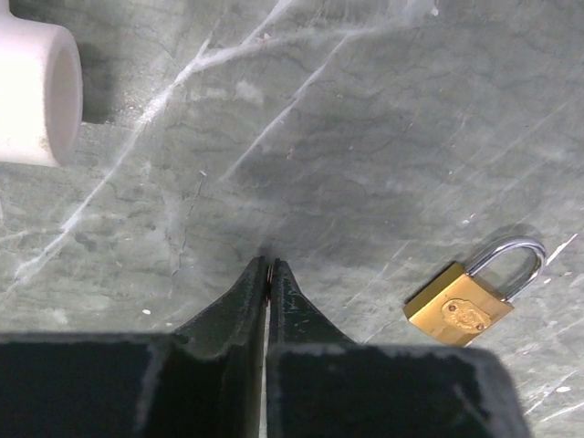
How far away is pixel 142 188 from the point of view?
0.130m

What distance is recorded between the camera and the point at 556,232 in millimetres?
161

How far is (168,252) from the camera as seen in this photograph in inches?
5.73

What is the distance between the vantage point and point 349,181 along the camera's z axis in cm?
13.8

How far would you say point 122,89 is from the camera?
113 millimetres

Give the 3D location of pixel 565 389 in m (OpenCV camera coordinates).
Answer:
(0.158, 0.099, 0.227)

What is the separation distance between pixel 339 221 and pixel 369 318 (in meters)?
0.056

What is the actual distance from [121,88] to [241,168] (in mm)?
43

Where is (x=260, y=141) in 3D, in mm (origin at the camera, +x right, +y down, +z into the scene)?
(-10, -25, 126)

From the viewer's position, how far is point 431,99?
12.5 cm

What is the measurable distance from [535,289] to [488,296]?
3.7 cm

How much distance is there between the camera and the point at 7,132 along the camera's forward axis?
0.083 m

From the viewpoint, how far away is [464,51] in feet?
0.388

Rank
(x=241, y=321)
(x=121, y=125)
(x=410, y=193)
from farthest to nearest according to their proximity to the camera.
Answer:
(x=410, y=193) > (x=121, y=125) > (x=241, y=321)

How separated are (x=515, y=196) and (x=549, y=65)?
47mm

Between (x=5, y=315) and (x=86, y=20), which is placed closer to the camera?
(x=86, y=20)

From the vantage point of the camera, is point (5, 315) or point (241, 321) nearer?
point (241, 321)
